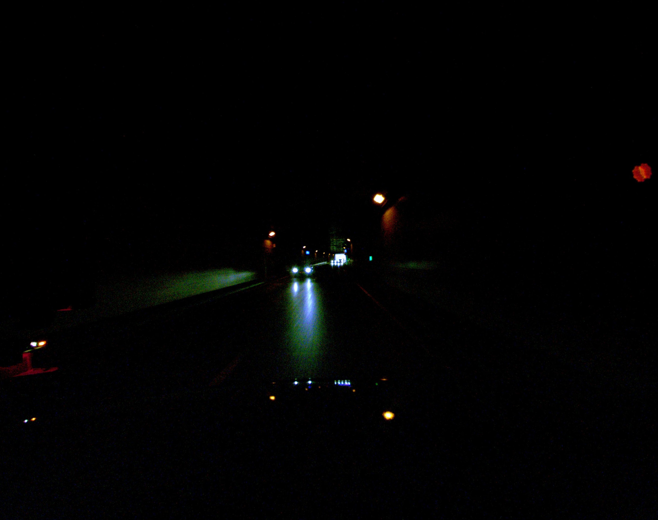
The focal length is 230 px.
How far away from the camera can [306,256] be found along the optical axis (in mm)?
48519

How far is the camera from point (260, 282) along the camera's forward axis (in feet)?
54.5

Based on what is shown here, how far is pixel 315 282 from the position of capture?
56.0 ft

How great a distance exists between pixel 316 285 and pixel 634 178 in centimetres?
1409

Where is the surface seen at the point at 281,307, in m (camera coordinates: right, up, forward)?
(-1.82, -1.64, 8.56)

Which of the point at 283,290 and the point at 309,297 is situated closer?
the point at 309,297

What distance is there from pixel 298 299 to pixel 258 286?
6.70 metres

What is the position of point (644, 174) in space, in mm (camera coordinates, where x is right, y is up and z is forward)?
(2643, 743, 1941)

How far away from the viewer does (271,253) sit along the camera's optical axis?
75.8ft

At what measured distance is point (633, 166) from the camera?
201 centimetres

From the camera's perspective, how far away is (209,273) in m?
11.5

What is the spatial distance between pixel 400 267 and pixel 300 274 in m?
14.1

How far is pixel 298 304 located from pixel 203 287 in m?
5.09

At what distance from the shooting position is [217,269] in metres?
12.3

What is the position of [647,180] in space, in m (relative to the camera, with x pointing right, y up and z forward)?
(2.62, 0.68, 1.91)

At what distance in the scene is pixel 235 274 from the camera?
14.5 metres

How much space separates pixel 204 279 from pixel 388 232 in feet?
29.6

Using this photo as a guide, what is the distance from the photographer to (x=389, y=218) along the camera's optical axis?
10477 millimetres

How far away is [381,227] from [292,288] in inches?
254
